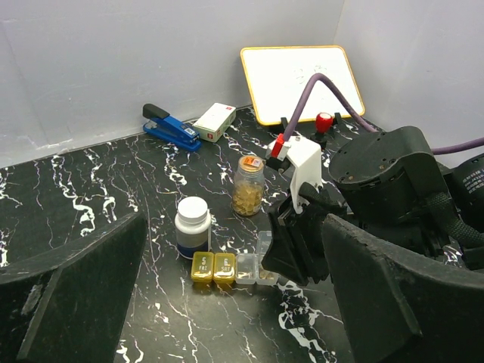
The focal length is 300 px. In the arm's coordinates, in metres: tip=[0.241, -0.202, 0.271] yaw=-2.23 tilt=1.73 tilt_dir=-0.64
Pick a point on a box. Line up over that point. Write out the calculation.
Box: pixel (227, 267)
Where the gripper would land: below the image
Gap right in the image ≈ 0.007 m
Gap up in the image ≈ 0.128 m
Image right, in the arm's axes = (cos(yaw), sin(yaw)) = (cos(-2.23), sin(-2.23)) = (-0.612, -0.790)
Image up, in the arm's axes = (-sin(yaw), cos(yaw)) = (0.790, -0.612)
Move = gap right · image right + gap up · image up = 0.007 · (-0.612, -0.790) + 0.128 · (0.790, -0.612) = (0.097, -0.084) m
New position = tip + move = (0.241, -0.202) + (0.097, -0.084) = (0.338, -0.286) m
Length of the move = √(0.097² + (-0.084)²) = 0.128 m
Already lined up (within 0.02 m)? 0.128 ≥ 0.02, so no
